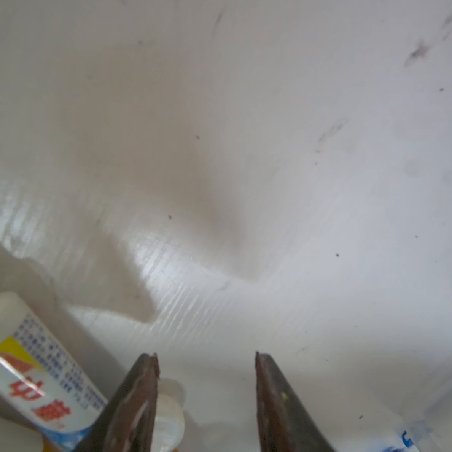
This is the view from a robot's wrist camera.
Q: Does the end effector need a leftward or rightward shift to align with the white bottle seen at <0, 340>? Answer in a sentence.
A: It's left for the white bottle seen at <0, 340>.
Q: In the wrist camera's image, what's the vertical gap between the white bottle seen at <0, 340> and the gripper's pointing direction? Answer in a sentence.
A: Go 3.0 cm up.
